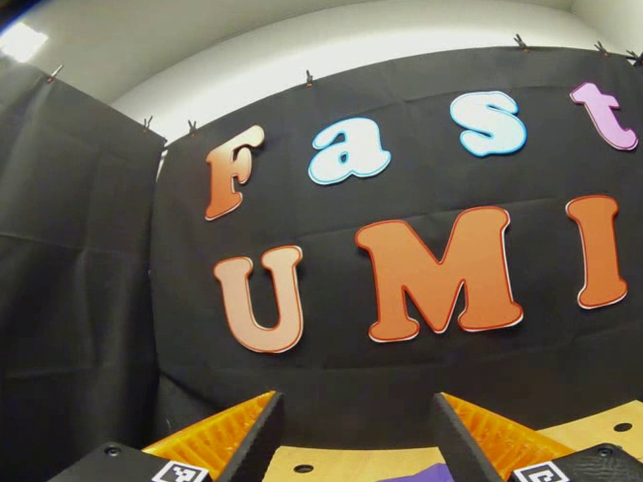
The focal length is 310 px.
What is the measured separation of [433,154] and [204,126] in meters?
0.997

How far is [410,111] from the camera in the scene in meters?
0.837

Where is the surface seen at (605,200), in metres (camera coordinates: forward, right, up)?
(0.551, 0.736, 0.156)

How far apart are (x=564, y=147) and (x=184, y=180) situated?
1.329m

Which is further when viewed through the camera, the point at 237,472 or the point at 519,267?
the point at 519,267

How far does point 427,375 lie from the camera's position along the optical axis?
674mm

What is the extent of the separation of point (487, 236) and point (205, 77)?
1636 mm

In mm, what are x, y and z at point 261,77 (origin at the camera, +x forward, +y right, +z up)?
(1235, -297, 865)

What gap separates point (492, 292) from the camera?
63.7cm

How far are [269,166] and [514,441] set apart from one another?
40.89 inches

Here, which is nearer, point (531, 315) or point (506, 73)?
point (531, 315)

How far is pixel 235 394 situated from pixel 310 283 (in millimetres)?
510

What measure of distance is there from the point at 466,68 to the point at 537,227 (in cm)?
63.7

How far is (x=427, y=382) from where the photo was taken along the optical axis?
0.673 m

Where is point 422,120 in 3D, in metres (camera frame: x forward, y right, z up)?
(0.809, 0.282, 0.411)

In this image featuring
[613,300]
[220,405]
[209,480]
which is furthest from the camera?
[220,405]

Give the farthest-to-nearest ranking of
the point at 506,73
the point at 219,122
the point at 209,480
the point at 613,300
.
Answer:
1. the point at 219,122
2. the point at 506,73
3. the point at 613,300
4. the point at 209,480

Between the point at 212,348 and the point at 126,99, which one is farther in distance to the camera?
the point at 126,99

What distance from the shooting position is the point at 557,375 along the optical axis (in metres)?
0.532

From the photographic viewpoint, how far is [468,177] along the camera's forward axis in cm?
71.1

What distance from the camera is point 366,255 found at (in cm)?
76.8

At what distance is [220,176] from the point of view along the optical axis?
3.585ft

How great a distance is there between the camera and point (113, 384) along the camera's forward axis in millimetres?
736
